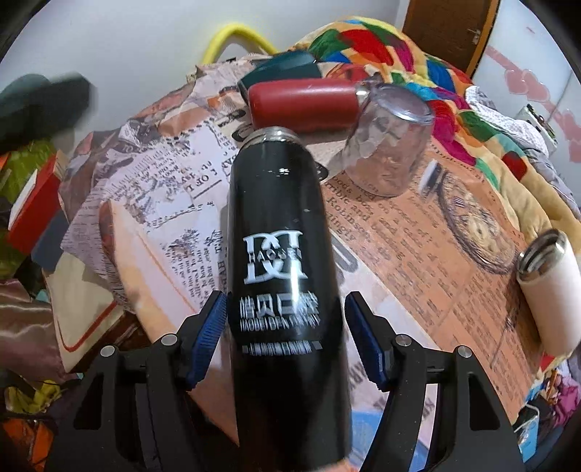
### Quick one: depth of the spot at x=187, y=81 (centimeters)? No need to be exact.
About 92 centimeters from the camera.

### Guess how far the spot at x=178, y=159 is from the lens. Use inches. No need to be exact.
9 inches.

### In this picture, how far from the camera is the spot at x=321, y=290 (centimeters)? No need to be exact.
9 centimeters.

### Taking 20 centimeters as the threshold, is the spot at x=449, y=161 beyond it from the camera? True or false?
True

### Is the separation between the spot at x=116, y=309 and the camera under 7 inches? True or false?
False

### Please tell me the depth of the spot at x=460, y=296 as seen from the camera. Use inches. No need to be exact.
Roughly 6 inches from the viewpoint.

